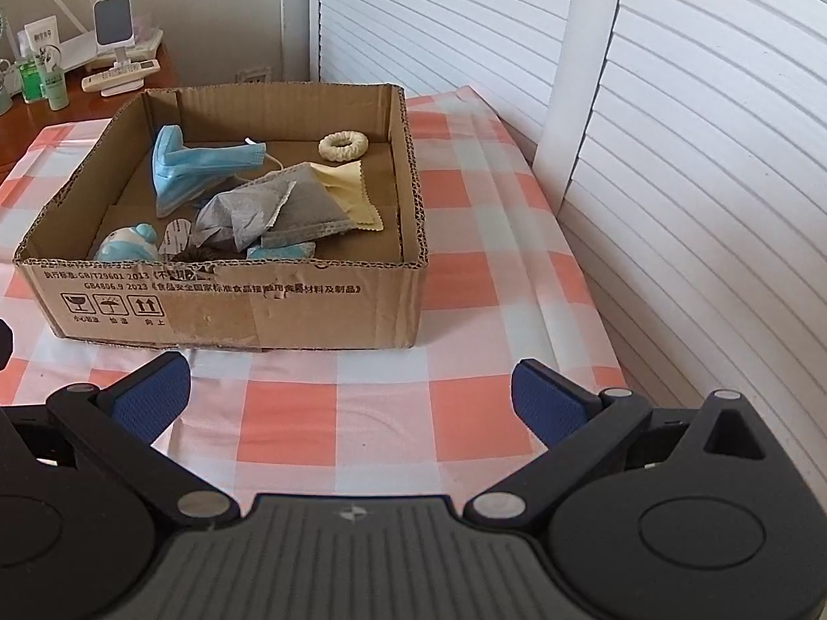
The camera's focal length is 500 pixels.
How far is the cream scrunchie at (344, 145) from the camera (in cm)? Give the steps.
Real span ≈ 4.4 cm
Opposite edges: (318, 146), (367, 146)
Span in pixels = 367 − 318 = 49 px
Depth = focal length × real span / span in pixels = 500 × 4.4 / 49 = 44.9 cm
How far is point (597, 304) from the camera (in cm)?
44.9
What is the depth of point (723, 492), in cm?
5.1
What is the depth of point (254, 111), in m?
0.457
